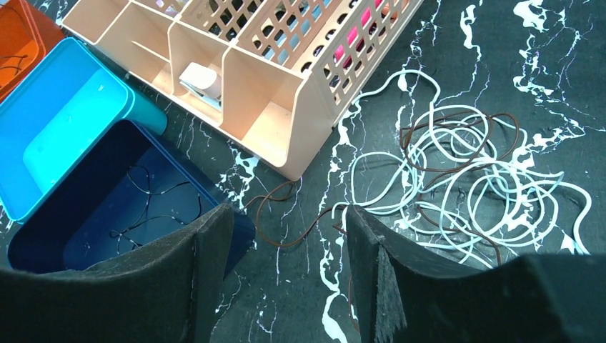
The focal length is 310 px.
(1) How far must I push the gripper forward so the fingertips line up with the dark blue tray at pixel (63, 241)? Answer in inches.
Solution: 3.5 in
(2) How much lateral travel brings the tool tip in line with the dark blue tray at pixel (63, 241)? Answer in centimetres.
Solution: left by 26.7 cm
